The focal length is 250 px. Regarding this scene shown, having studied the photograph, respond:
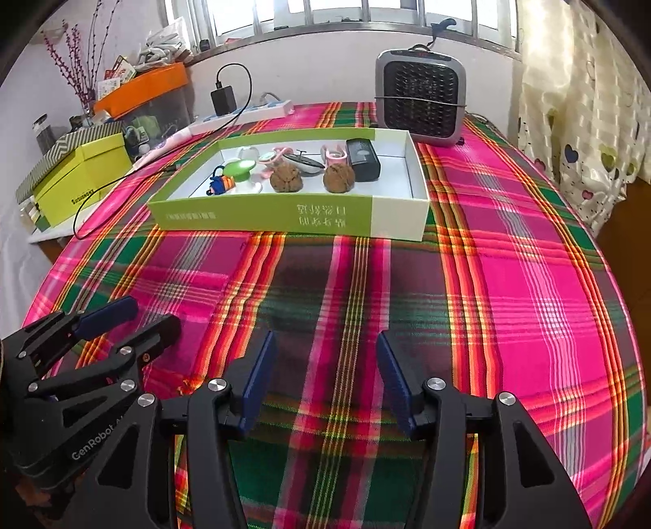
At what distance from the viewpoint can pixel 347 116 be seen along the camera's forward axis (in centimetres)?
39.1

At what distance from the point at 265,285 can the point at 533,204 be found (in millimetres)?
280

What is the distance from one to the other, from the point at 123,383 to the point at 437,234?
0.21 metres

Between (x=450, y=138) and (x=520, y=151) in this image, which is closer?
(x=450, y=138)

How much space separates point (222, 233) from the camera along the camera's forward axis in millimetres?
197

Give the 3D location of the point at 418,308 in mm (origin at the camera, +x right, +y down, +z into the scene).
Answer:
(55, 20, 137)

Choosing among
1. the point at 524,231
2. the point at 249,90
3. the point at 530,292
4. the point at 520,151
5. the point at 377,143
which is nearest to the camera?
the point at 530,292

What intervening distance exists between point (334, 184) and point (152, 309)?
178 mm

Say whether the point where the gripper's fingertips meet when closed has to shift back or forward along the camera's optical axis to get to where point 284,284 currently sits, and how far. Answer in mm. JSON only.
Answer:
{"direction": "forward", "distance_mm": 28}

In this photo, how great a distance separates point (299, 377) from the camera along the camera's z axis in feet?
0.39

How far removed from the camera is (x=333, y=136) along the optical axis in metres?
0.25

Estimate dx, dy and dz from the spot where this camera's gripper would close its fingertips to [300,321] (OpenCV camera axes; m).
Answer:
(-0.014, -0.009, 0.010)

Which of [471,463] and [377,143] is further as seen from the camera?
[377,143]

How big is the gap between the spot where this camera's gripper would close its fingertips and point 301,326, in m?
0.02

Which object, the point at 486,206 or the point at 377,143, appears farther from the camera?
the point at 377,143

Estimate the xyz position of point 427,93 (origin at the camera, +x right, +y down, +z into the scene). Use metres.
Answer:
(0.125, -0.217, 0.225)

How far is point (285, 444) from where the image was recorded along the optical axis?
0.315ft

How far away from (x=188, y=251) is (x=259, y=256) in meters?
0.07

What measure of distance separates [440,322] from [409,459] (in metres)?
0.08

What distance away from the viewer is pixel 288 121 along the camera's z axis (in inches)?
15.75

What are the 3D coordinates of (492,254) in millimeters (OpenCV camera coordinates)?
(126, -14, 156)

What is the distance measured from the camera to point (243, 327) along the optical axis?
0.14 meters

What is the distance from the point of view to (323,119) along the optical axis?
390 millimetres

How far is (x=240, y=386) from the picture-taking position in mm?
72

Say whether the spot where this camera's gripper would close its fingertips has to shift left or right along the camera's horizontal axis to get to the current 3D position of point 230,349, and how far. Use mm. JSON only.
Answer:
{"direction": "left", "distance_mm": 54}

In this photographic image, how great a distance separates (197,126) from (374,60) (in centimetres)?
45.1

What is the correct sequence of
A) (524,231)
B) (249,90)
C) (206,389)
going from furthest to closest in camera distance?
1. (249,90)
2. (524,231)
3. (206,389)
